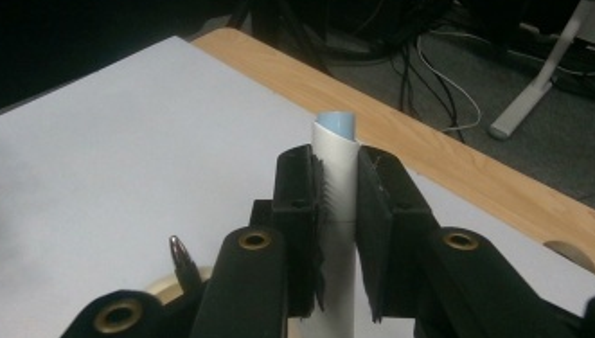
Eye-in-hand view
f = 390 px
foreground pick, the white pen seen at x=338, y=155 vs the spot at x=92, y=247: white pen seen at x=338, y=155
